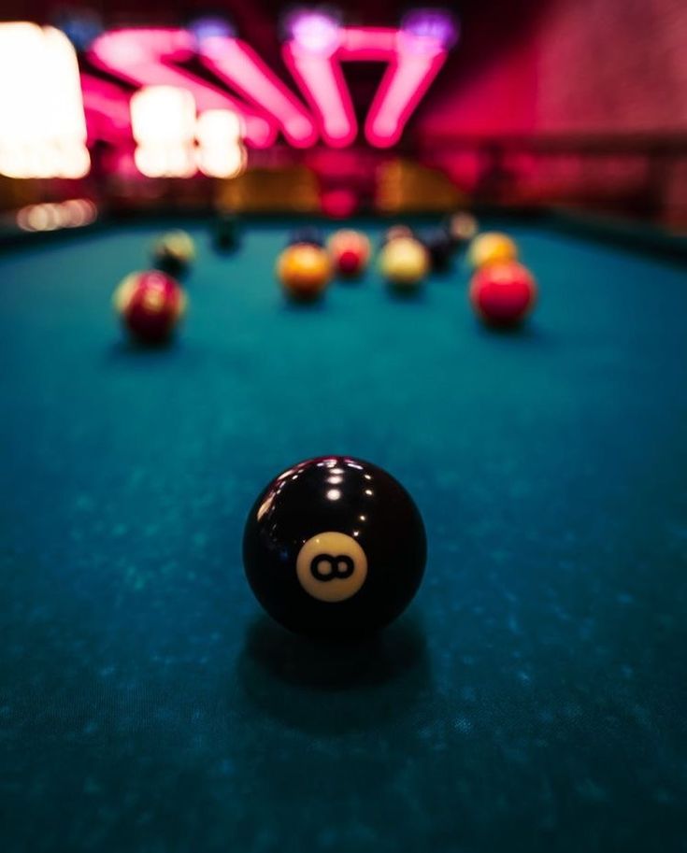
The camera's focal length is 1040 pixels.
Q1. Of the point at (583, 690) and the red ball at (150, 305), which sits deeper in the scene? Answer in a sentence.
A1. Comparing the red ball at (150, 305) and the point at (583, 690), the more distant object is the red ball at (150, 305).

Q2. What is the depth value of the point at (607, 647)? No need to be exact. Answer in a sentence.
A2. The point at (607, 647) appears at a camera distance of 584 mm.

Q3. How far away from the viewer does the point at (532, 629) sit? No need to be exact. Answer in a sentence.
A3. From the lens, the point at (532, 629) is about 588 mm away.

Q4. Compute the depth of the point at (215, 684) in camera coordinates. No need to be exact. Answer in a sentence.
A4. The depth of the point at (215, 684) is 573 mm.

